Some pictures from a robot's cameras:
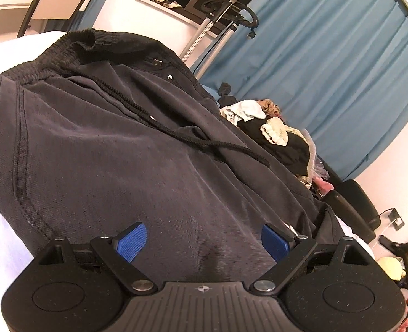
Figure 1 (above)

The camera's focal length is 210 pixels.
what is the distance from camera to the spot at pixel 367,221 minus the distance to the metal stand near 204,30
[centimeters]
~23.7cm.

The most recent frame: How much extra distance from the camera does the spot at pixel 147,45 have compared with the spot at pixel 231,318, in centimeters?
~30.2cm.

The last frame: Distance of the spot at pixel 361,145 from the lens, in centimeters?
~150.1cm.

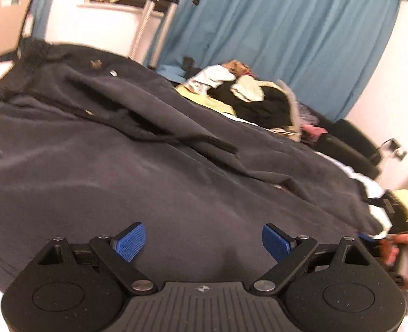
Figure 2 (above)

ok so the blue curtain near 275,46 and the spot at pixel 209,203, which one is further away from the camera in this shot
The blue curtain near 275,46.

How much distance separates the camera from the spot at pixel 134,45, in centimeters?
~101.2cm.

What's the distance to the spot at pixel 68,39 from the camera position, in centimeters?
~116.3cm.

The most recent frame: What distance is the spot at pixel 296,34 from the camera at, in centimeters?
~119.7cm.

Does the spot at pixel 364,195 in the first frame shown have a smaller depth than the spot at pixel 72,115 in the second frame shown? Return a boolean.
False

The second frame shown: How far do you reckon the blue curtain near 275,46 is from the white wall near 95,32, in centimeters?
~136.5cm.

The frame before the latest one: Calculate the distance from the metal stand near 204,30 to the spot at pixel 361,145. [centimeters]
~165.6cm.

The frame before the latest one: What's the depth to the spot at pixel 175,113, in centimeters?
~32.1cm.

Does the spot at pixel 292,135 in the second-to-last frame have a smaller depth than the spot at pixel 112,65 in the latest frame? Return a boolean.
False

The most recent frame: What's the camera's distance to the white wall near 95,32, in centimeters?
~117.0cm.

